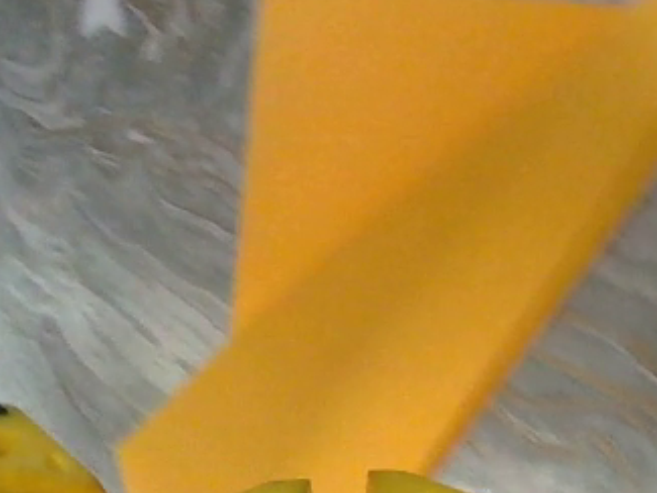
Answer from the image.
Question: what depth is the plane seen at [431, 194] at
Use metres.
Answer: ~0.132 metres.

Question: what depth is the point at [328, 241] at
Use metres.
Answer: ~0.152 metres.

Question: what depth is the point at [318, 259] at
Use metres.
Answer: ~0.154 metres.

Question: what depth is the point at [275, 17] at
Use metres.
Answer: ~0.156 metres.

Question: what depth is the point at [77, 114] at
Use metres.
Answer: ~0.216 metres.

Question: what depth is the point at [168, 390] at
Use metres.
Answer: ~0.198 metres.

